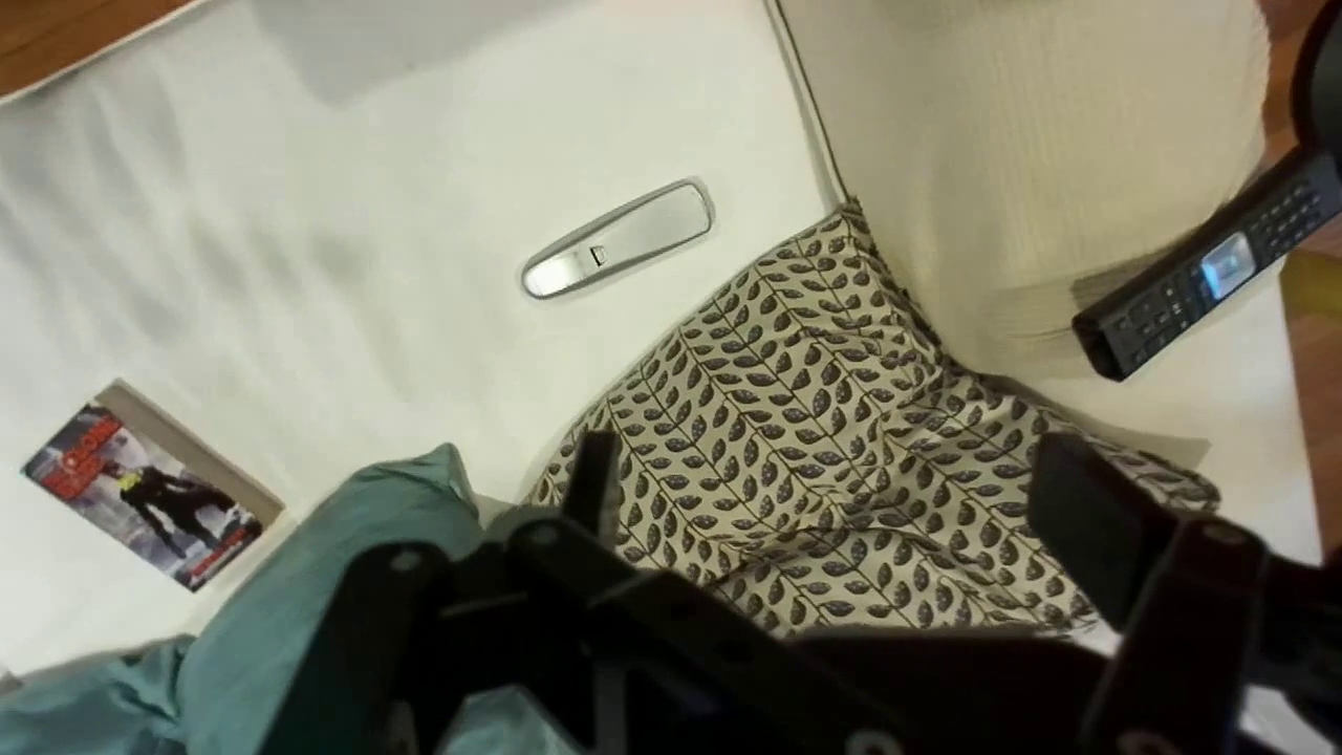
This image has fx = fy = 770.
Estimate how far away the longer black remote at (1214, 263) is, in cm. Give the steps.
True size ≈ 4.4 cm
Edge pixels: (1192, 234), (1234, 290)
Size in the image = √((1234 - 1192)² + (290 - 234)²) = 70 px
Distance = focal length · true size / size in the image = 770 · 4.4 / 70 = 48.4 cm
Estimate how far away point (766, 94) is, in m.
0.629
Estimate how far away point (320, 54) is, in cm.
57.5
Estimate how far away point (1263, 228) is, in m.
0.474
